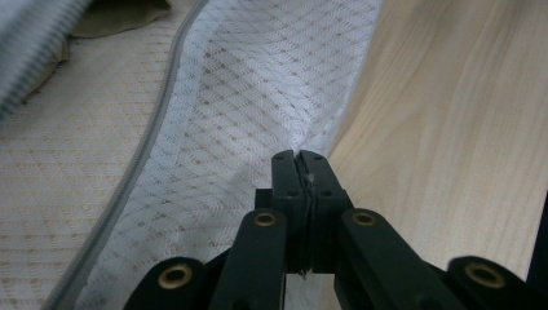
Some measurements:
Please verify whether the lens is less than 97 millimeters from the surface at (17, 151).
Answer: no
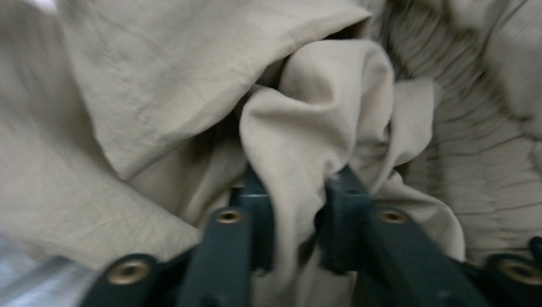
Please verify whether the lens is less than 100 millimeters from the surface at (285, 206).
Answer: yes
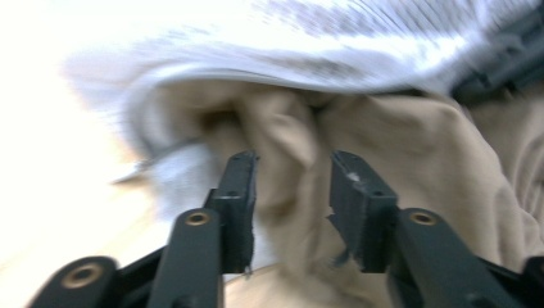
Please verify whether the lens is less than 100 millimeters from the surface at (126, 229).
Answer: no
